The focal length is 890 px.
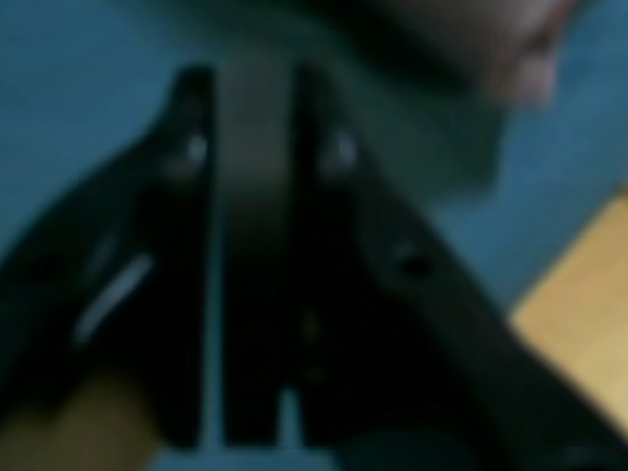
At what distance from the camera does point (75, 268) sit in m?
0.08

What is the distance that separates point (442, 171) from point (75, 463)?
0.12 m

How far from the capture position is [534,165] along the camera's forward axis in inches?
7.76

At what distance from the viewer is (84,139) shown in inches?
6.57

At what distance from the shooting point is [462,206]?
19.2 centimetres

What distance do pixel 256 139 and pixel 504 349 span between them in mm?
40

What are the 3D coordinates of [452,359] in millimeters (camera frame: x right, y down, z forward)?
(11, 10, 74)

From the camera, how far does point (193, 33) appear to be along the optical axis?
0.570 ft

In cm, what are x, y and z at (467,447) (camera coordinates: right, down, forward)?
(1.2, 1.7, 7.2)

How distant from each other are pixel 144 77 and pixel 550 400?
12.0 cm

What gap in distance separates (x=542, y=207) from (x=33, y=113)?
109 mm

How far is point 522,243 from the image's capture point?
0.645 feet

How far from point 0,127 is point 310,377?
0.301ft

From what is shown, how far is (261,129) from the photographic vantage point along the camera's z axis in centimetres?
10.2

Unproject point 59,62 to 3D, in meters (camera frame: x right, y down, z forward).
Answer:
(-0.049, -0.033, 0.165)

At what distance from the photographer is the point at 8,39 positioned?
162 millimetres

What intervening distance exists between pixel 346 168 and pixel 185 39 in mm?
88

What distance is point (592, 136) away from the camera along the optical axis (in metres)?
0.20
